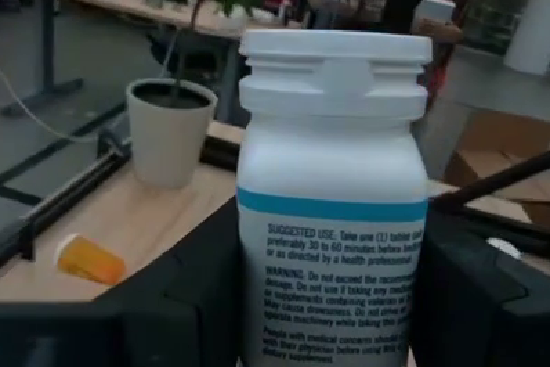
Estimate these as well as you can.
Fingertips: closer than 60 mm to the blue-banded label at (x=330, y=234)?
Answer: Yep
